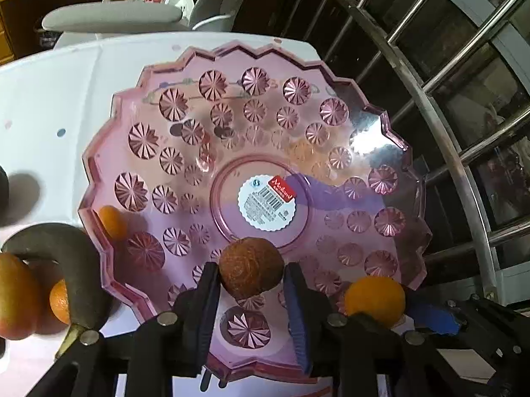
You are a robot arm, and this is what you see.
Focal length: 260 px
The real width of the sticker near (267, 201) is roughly five centimetres.
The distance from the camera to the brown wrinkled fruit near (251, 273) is ten centimetres.
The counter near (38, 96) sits twenty-one centimetres from the camera.
